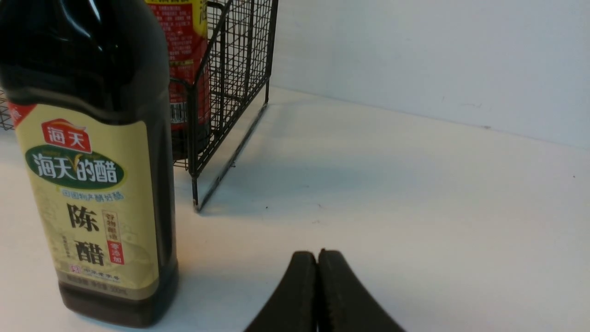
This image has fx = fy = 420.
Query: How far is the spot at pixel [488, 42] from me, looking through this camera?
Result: 51.7 cm
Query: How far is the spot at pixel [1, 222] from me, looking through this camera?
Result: 32.2 cm
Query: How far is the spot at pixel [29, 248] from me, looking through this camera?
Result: 30.6 cm
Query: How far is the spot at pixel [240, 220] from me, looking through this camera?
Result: 36.2 cm
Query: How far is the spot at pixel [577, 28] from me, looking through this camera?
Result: 48.8 cm
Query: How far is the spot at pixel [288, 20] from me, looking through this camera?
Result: 54.6 cm
